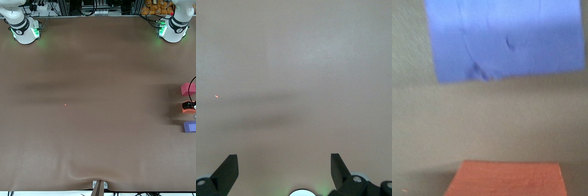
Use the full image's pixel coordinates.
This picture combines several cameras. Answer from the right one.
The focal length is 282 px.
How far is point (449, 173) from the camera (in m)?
0.188
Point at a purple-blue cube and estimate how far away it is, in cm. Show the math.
Position in the image: (502, 9)
Opposite edges: (426, 11), (579, 0)
Size in pixels = sqrt((579 - 426)^2 + (11 - 0)^2) = 153 px
Actual size ≈ 6.0 cm
Distance from the camera = focal length * actual size / size in pixels = 282 * 6.0 / 153 = 11.1 cm
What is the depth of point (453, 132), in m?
0.182
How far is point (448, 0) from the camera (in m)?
0.109
